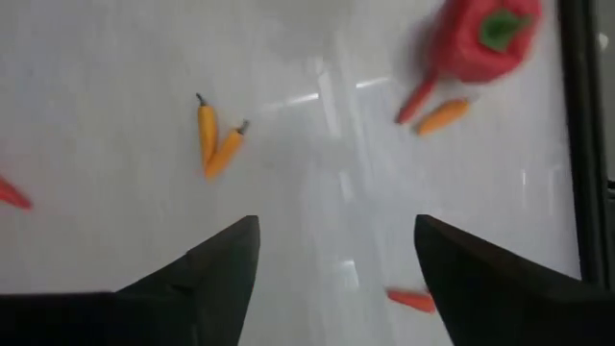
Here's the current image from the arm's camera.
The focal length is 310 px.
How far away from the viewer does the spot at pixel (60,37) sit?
The distance from the camera to the spot at pixel (60,37) is 27 centimetres.

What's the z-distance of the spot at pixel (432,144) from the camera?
The z-distance from the camera to the spot at pixel (432,144) is 31 centimetres.

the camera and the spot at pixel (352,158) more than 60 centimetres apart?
no

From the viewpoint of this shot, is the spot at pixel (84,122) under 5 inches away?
no

